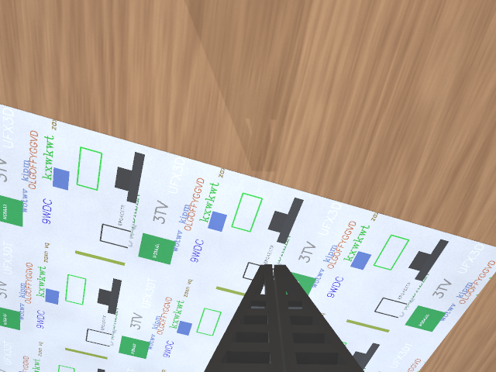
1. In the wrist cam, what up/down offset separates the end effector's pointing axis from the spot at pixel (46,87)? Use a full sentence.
The up/down move of the end effector in its own frame that lines it up with the spot at pixel (46,87) is 68 millimeters up.
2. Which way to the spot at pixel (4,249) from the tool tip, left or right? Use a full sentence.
The spot at pixel (4,249) is positioned to the gripper's left.
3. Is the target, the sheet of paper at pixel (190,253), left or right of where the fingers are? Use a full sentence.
Relative to the gripper, the sheet of paper is on the left.
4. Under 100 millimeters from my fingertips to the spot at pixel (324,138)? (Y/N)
Y
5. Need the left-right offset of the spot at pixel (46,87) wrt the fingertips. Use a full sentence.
Relative to the jaws, the side-to-side position of the spot at pixel (46,87) is 93 millimeters to the left.
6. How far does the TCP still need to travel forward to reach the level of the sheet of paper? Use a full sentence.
The sheet of paper lies ahead of the gripper tips, along the gripper axis, by 30 millimeters.
